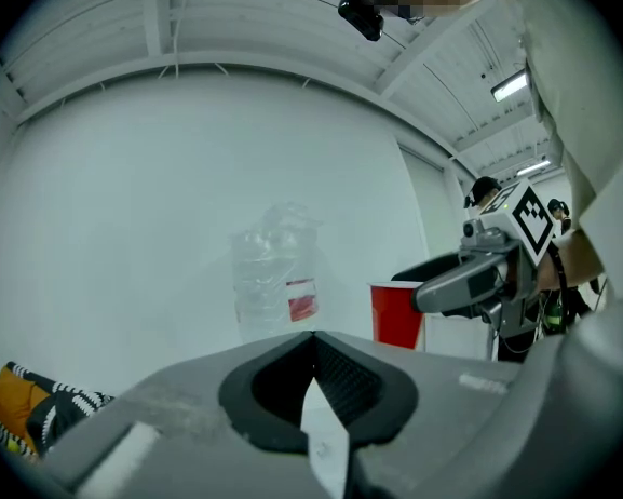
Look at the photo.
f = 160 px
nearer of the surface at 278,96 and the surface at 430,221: the surface at 278,96
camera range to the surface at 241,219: 717 mm
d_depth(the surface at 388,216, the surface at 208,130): 390 mm
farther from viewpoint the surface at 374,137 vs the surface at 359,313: the surface at 374,137
